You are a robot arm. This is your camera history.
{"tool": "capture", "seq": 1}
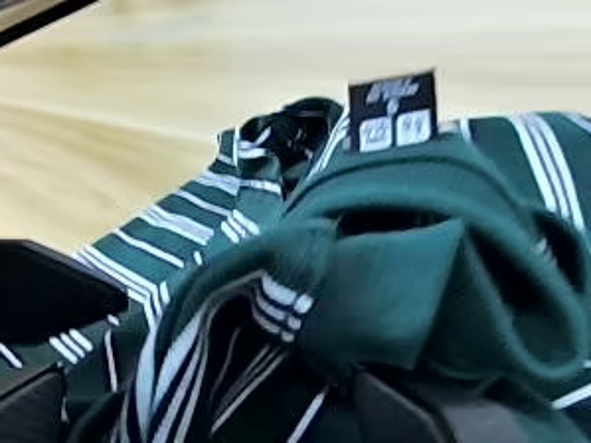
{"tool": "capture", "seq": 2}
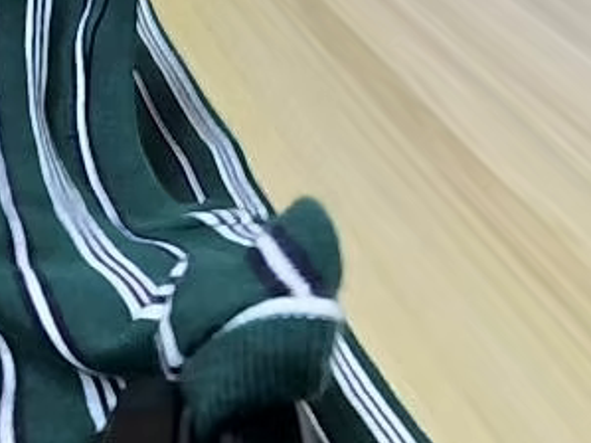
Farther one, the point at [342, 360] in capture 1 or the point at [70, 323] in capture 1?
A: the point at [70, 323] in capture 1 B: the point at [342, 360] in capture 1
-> A: the point at [70, 323] in capture 1
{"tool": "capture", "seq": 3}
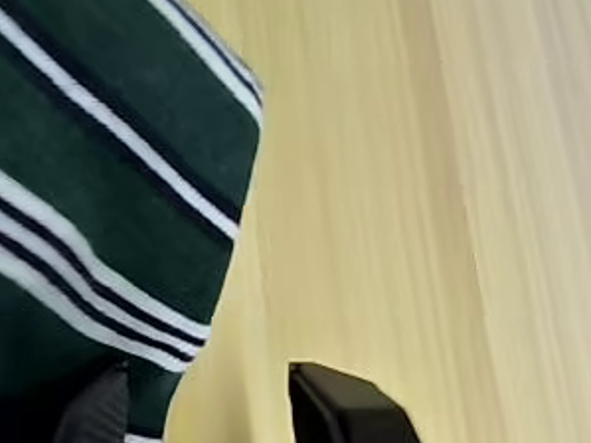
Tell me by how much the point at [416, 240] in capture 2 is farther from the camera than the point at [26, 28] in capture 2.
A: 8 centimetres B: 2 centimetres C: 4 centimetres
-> A: 8 centimetres
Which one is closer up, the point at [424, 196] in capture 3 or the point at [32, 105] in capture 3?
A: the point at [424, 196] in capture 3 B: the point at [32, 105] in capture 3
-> B: the point at [32, 105] in capture 3
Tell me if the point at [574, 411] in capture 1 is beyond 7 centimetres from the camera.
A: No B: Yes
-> B: Yes
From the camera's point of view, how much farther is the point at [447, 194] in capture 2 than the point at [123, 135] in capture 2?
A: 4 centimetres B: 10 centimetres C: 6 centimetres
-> B: 10 centimetres
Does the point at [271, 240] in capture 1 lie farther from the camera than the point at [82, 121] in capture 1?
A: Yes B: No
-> B: No
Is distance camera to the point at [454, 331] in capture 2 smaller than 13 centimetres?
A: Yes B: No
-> B: No
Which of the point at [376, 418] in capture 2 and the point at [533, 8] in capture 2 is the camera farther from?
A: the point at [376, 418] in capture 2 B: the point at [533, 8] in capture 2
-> B: the point at [533, 8] in capture 2
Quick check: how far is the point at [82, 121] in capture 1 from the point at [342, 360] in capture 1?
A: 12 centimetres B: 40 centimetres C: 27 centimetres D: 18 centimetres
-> B: 40 centimetres
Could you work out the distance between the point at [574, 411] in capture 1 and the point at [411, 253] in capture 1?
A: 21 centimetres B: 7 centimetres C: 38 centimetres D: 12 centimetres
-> B: 7 centimetres
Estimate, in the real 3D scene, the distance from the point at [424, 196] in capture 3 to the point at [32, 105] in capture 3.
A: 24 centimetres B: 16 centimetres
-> B: 16 centimetres
